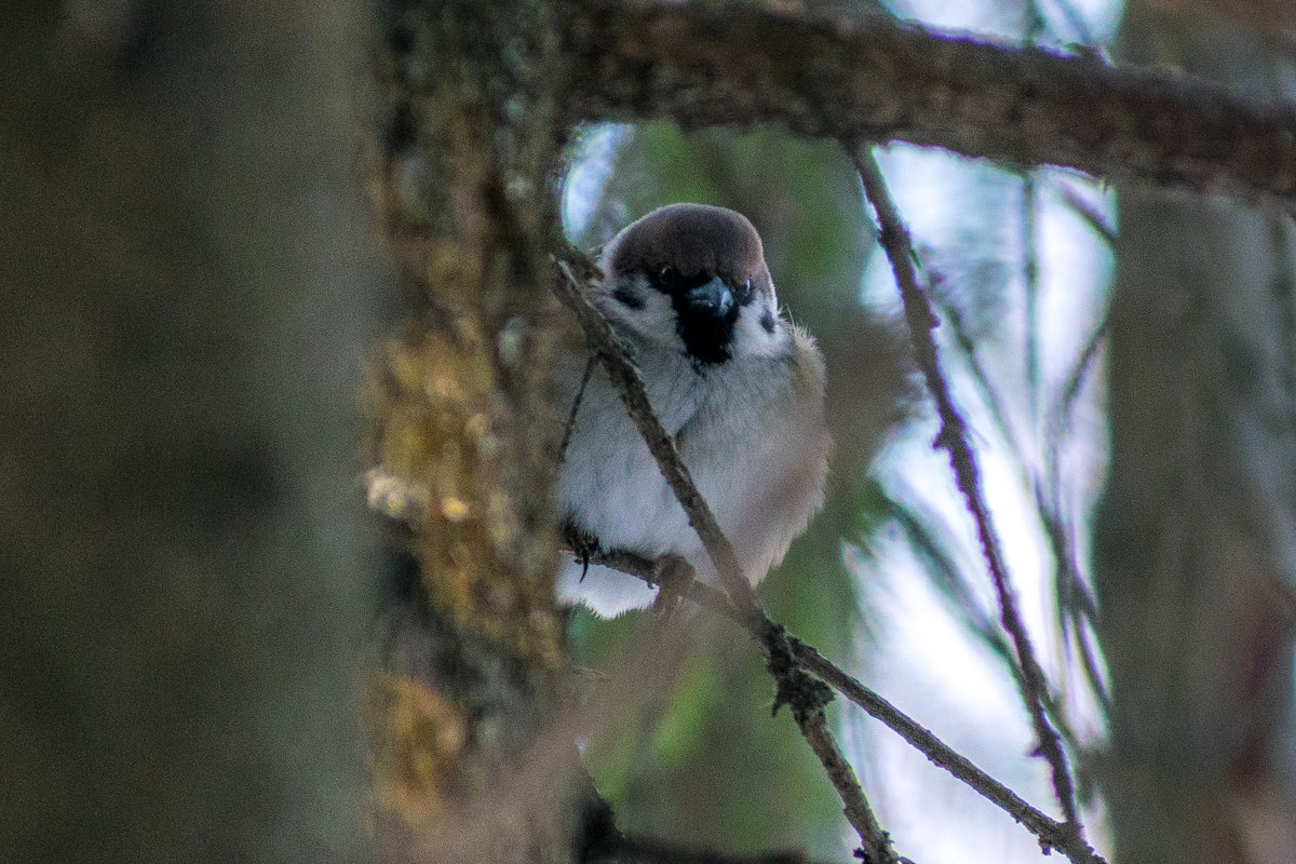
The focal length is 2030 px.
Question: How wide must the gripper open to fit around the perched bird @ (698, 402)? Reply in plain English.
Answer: Best guess: 5.6cm.

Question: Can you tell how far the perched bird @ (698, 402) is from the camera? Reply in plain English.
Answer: Somewhere near 42.7cm.

